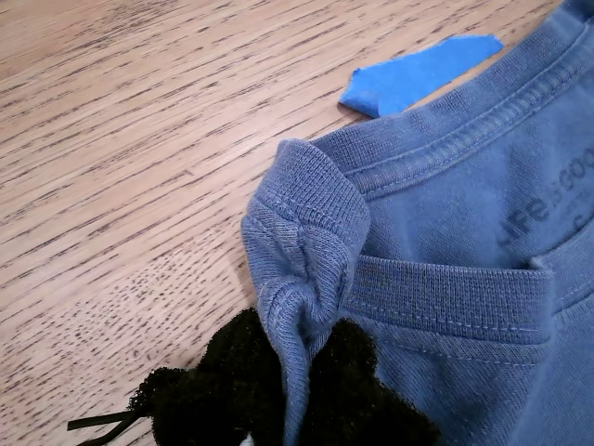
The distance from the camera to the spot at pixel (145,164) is 10 centimetres.
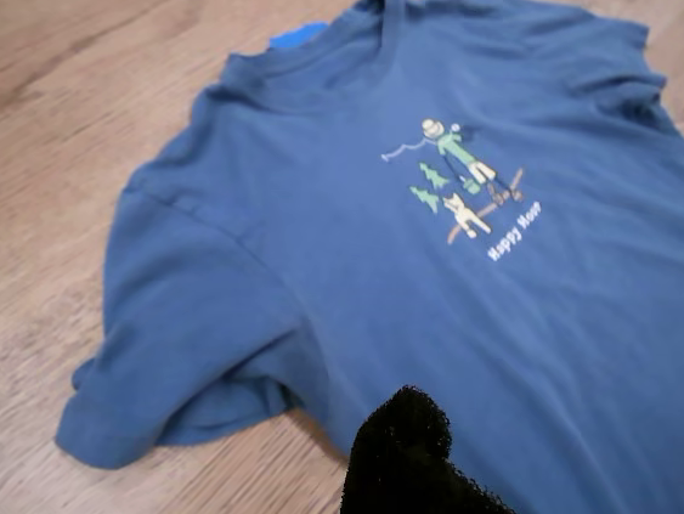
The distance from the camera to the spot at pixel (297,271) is 30 centimetres.
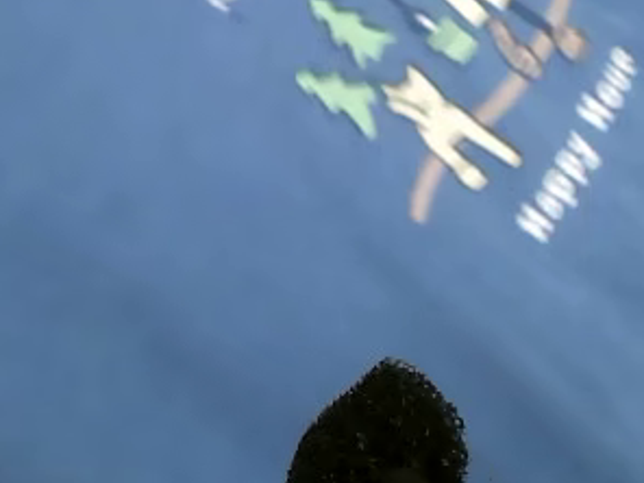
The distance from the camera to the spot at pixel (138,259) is 21 centimetres.
